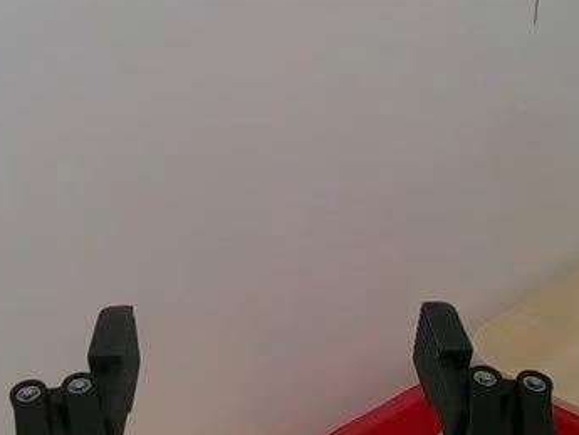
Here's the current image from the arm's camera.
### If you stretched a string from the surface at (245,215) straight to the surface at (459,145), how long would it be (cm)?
approx. 21.4 centimetres

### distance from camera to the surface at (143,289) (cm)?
approx. 40.8 centimetres

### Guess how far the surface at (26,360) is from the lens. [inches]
approx. 14.6 inches

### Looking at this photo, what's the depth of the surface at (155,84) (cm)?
approx. 38.7 centimetres

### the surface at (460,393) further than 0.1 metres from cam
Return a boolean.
true

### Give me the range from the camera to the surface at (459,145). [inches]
approx. 22.0 inches

